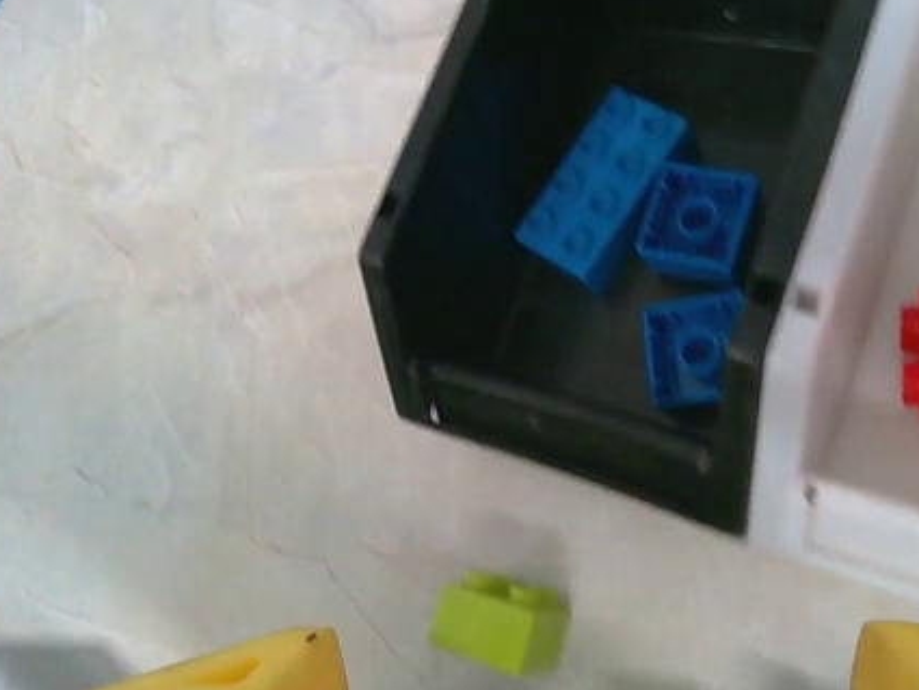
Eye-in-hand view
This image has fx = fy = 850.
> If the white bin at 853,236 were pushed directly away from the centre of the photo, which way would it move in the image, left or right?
right
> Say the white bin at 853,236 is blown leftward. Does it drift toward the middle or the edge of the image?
the middle
